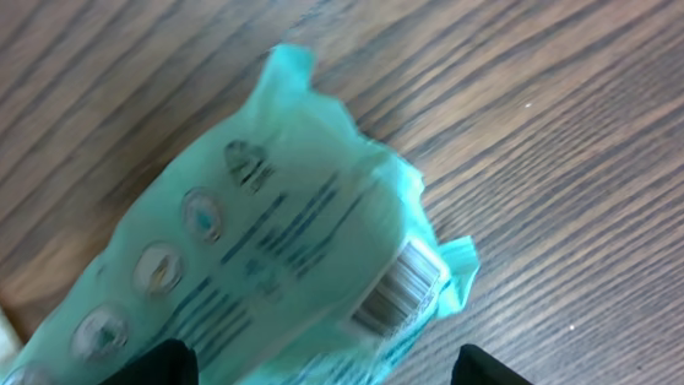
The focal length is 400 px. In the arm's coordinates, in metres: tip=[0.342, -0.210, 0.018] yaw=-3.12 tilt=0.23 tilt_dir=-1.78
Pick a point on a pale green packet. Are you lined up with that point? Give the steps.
Pale green packet: pixel (273, 261)
Going straight down, the gripper lands at: (315, 362)
Gap right in the image ~ -0.009 m
Gap up in the image ~ 0.024 m
Image right, in the arm's axes = (cos(yaw), sin(yaw)) = (cos(-3.12), sin(-3.12)) = (-1.000, -0.022)
Image up, in the arm's axes = (-sin(yaw), cos(yaw)) = (0.022, -1.000)
Move = gap right * image right + gap up * image up = -0.009 * (-1.000, -0.022) + 0.024 * (0.022, -1.000) = (0.010, -0.024) m
Goal = tip + move = (0.342, -0.210) + (0.010, -0.024) = (0.352, -0.234) m
Distance to move = sqrt(0.010**2 + (-0.024)**2) = 0.026 m
Lined up (within 0.02 m)? 0.026 >= 0.02, so no
